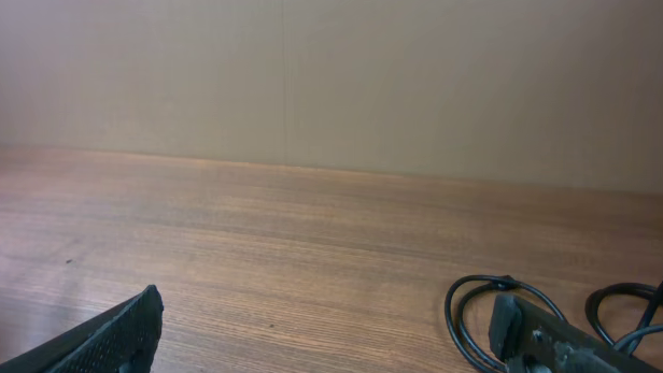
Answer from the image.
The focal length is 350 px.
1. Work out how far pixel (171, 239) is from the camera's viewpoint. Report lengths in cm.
Around 44.4 centimetres
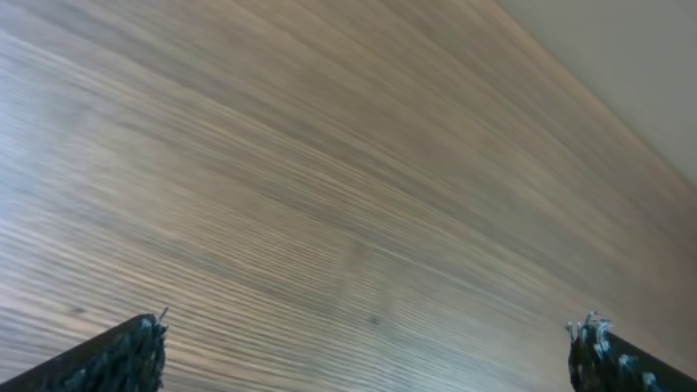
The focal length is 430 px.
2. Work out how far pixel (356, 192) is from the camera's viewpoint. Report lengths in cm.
Around 28.7 centimetres
